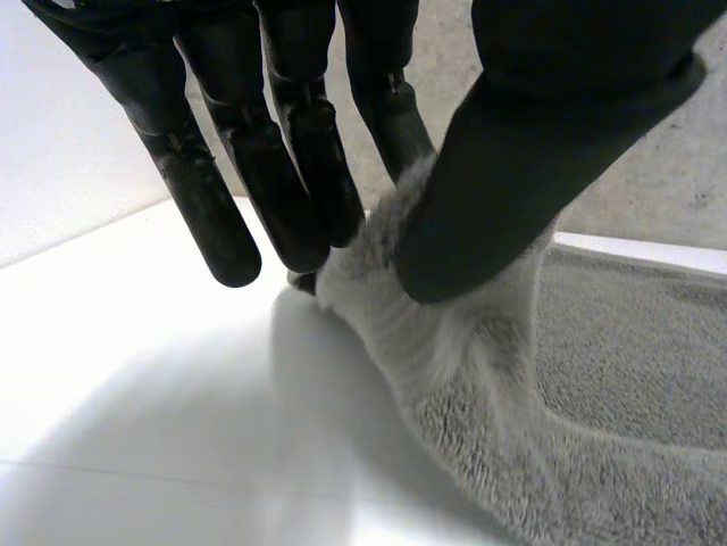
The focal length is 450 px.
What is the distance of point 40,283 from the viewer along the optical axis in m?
0.321

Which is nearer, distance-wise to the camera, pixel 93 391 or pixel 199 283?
pixel 93 391

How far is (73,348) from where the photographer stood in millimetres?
247

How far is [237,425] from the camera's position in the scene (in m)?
0.199

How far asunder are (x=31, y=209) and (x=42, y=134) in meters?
0.068

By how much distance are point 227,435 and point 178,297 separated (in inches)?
6.03

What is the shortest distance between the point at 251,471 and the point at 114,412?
0.246 feet

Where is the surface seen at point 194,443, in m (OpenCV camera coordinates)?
(-0.072, 0.070, 0.187)

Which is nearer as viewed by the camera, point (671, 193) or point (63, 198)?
point (63, 198)

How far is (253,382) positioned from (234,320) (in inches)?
2.79

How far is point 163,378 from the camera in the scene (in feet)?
0.745

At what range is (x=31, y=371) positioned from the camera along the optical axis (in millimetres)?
226

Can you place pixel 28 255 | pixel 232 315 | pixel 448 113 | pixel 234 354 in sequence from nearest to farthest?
pixel 234 354, pixel 232 315, pixel 28 255, pixel 448 113

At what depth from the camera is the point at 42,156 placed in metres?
0.387

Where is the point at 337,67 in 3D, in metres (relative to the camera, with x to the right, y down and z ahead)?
(-0.036, -0.286, 0.607)

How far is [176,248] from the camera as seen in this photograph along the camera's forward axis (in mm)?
409

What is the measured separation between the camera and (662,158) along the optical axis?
639mm

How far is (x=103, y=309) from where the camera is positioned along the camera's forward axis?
290 millimetres

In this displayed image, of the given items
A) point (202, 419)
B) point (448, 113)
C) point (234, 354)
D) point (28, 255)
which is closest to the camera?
point (202, 419)

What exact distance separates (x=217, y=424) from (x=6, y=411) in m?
0.094

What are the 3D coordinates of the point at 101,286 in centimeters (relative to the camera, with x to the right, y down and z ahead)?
(-19.1, 0.7, 32.2)

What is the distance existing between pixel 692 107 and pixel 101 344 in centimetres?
75.6

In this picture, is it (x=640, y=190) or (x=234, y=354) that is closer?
(x=234, y=354)
